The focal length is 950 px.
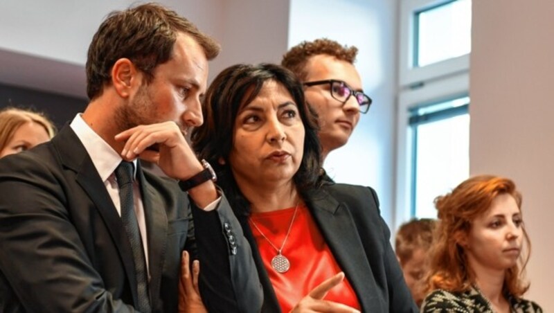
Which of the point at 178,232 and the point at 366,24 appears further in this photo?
the point at 366,24

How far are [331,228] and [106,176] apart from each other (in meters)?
0.59

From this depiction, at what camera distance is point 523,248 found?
12.5 ft

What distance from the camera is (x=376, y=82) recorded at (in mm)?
5473

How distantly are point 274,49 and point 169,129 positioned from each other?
3.19 m

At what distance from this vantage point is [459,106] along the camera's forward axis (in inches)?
205

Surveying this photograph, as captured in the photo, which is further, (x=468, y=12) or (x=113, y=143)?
(x=468, y=12)

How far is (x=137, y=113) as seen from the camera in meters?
2.21

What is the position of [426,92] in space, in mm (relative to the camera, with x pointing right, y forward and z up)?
(838, 5359, 360)

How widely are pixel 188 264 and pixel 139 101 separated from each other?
0.39 meters

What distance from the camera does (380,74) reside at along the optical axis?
18.0 feet

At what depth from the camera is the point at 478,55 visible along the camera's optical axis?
4.18 metres

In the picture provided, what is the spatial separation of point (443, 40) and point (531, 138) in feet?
5.32

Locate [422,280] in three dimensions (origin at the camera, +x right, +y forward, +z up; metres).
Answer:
(0.58, 3.80, -0.50)

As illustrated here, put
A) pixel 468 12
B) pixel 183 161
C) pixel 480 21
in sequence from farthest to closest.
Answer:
pixel 468 12, pixel 480 21, pixel 183 161

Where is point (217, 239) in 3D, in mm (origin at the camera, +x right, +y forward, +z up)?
(-134, 2129, -185)

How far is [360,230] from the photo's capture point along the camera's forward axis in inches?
96.0

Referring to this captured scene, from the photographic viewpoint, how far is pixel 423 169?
214 inches

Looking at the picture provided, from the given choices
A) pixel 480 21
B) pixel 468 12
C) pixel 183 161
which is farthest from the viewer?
pixel 468 12

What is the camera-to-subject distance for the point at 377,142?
5461mm

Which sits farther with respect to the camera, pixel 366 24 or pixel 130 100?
pixel 366 24

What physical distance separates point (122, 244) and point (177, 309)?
236 millimetres

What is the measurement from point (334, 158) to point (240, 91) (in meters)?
2.83
